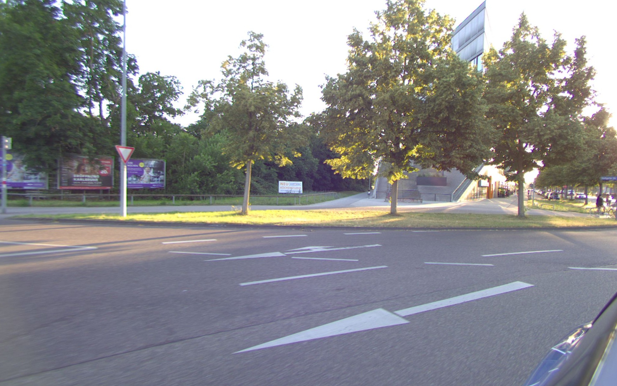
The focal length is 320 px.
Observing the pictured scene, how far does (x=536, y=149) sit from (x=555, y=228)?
556cm

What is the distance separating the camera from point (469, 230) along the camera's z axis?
1257cm

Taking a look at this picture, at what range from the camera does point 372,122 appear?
16030mm

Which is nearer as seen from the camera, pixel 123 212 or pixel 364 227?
pixel 364 227

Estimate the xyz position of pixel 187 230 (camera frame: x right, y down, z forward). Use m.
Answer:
(-4.10, 1.21, 10.80)

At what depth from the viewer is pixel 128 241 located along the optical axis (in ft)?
27.5

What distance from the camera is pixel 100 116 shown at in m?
25.2

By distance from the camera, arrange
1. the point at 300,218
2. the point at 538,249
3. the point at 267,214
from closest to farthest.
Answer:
1. the point at 538,249
2. the point at 300,218
3. the point at 267,214

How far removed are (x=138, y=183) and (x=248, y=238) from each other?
22.9 metres

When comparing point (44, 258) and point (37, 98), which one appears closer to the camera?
point (44, 258)

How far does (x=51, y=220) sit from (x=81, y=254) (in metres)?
8.14

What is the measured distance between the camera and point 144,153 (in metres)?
27.4

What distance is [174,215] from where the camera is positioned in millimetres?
14390

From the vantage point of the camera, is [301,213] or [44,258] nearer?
[44,258]

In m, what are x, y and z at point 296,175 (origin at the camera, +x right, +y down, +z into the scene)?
(-2.40, -3.33, 63.28)

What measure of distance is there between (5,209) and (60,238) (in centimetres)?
1007

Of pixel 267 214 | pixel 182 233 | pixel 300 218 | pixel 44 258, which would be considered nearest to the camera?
pixel 44 258

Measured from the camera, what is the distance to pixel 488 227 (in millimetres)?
13610

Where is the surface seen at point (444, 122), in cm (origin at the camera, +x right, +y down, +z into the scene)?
(690, -342, 1629)

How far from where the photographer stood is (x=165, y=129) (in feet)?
111

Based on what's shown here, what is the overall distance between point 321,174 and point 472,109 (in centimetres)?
5196

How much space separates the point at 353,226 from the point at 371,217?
15.1 ft

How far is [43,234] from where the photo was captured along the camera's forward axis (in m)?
9.30
